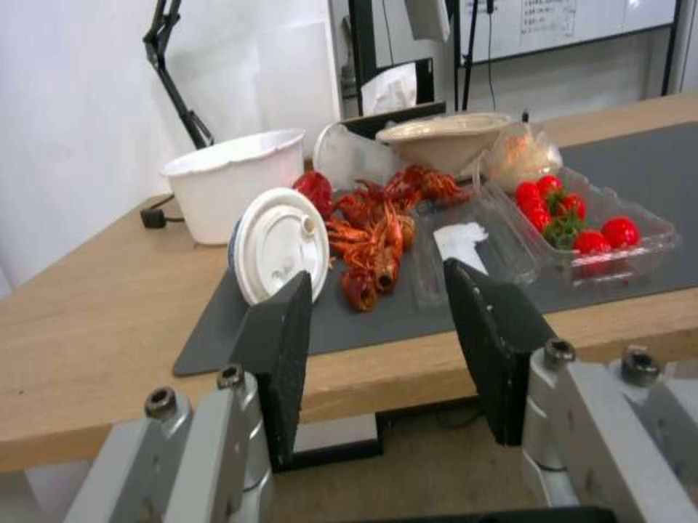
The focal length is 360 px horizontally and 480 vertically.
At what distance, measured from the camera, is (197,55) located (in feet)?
2.504

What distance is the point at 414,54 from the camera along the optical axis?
8.452 feet

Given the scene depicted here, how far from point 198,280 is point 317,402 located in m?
0.247

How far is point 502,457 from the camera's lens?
3.490 feet

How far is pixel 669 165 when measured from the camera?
45.5 cm

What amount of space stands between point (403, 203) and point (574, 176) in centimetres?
19.8

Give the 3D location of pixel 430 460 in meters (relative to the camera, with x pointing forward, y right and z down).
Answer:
(1.088, 0.235, 0.439)

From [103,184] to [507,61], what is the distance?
2837 millimetres

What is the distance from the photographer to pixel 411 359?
253mm

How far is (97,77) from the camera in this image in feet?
2.530

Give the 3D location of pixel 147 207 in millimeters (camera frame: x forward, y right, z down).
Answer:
(799, -467, -106)

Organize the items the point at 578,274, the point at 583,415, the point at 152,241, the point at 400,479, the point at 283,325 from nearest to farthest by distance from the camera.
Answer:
the point at 583,415 → the point at 283,325 → the point at 578,274 → the point at 152,241 → the point at 400,479

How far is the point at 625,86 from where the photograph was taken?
2.869 metres

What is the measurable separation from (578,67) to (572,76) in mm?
62

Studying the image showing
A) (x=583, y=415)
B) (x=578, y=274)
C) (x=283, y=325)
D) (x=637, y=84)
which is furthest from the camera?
(x=637, y=84)

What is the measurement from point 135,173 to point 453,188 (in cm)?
76.1

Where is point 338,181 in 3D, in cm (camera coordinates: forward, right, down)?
(58.6, -2.4, -10.7)

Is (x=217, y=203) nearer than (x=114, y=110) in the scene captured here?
Yes

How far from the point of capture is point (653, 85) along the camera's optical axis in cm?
287.4

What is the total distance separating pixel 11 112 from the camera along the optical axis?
0.787m

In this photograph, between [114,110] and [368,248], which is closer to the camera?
[368,248]

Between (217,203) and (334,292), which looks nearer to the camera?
(334,292)

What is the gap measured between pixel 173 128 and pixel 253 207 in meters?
0.650
